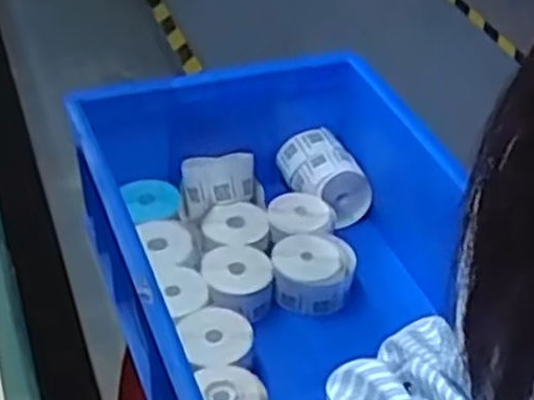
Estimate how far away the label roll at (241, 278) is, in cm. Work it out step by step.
Edges: (250, 246), (251, 322)
Real size: about 6.9 cm
Size in the image = sqrt((251 - 250)^2 + (322 - 246)^2) = 76 px
Focal length: about 830 px
Distance = focal length * real size / size in the image = 830 * 6.9 / 76 = 75.4 cm
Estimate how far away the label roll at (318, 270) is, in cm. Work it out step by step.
Edges: (271, 265), (356, 265)
Real size: about 7.9 cm
Size in the image = 356 - 271 = 85 px
Distance = focal length * real size / size in the image = 830 * 7.9 / 85 = 77.1 cm
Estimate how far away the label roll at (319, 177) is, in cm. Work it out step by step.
Edges: (290, 137), (362, 219)
Real size: about 11.4 cm
Size in the image = sqrt((362 - 290)^2 + (219 - 137)^2) = 109 px
Distance = focal length * real size / size in the image = 830 * 11.4 / 109 = 86.8 cm
